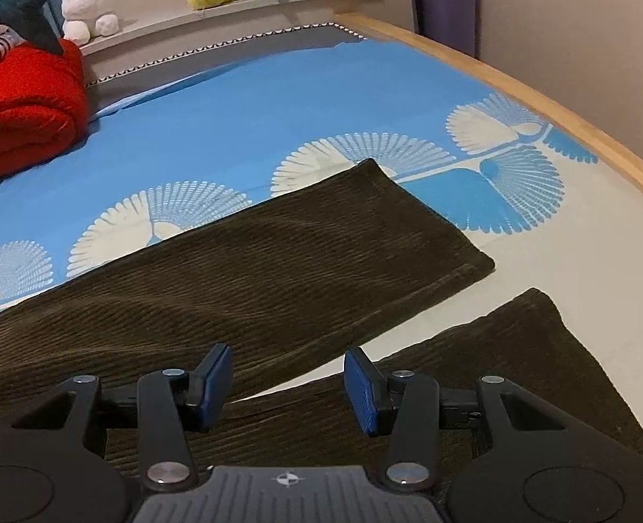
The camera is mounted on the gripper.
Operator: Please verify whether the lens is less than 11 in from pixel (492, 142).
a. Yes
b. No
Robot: b
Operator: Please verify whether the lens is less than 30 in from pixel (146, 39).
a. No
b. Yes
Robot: a
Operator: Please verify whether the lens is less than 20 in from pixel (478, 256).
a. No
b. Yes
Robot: b
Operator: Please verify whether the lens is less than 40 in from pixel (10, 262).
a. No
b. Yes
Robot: b
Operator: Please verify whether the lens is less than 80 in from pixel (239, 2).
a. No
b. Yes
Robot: b
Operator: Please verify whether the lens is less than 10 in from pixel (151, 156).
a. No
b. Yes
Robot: a
